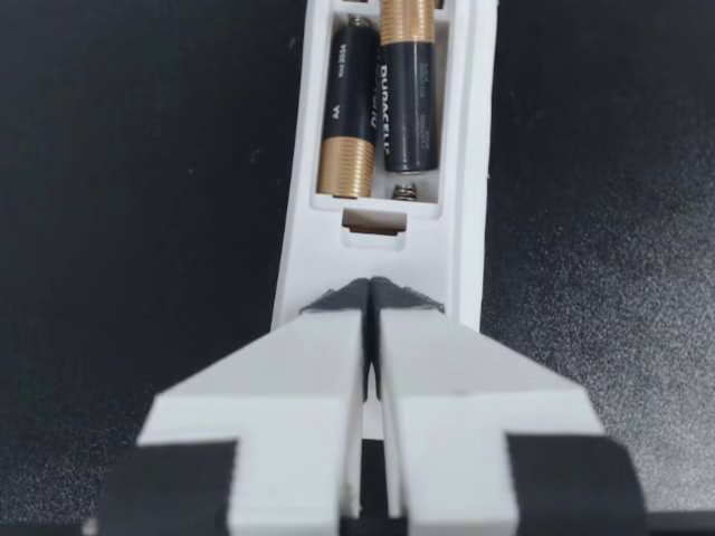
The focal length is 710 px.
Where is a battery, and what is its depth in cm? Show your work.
Location: (351, 101)
Edge pixels: (325, 104), (377, 108)
Apparent size = sqrt((377 - 325)^2 + (108 - 104)^2) = 52 px
Real size: about 1.4 cm
Distance = focal length * real size / apparent size = 710 * 1.4 / 52 = 19.1 cm
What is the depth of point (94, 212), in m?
0.218
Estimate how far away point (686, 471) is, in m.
0.203
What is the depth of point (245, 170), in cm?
22.1
